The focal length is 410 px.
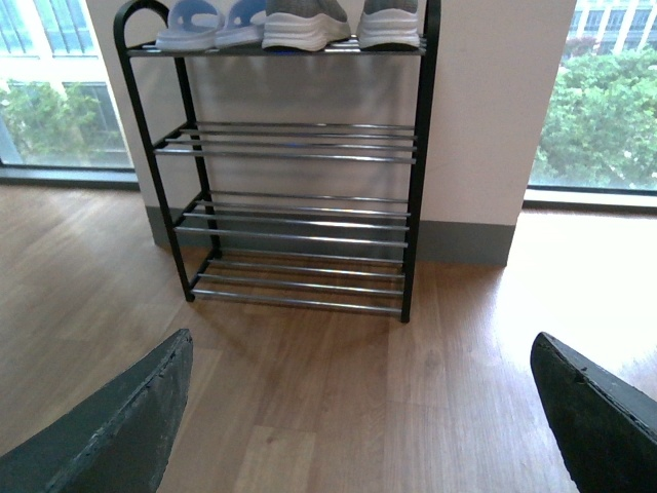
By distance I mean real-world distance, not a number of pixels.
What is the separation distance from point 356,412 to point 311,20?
627mm

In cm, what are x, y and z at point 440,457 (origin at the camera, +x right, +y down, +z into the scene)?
(17.7, 32.4, 63.8)

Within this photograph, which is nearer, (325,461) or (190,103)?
(325,461)

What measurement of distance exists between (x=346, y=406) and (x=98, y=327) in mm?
580

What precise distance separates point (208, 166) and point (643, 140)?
1210 millimetres

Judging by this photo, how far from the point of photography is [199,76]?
0.86m

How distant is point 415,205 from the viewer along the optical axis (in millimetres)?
743

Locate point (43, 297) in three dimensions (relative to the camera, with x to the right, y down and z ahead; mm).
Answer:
(-694, 112, 986)

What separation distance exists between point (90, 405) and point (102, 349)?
901 millimetres

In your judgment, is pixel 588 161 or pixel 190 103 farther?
pixel 588 161

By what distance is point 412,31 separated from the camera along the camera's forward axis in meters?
0.57

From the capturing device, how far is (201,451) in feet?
2.18

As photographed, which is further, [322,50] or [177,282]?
[177,282]

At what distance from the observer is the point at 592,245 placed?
3.617 feet

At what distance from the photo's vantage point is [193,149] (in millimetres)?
923

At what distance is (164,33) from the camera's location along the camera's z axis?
2.161ft

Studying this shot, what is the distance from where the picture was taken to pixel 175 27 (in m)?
0.66

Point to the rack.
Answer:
(297, 174)
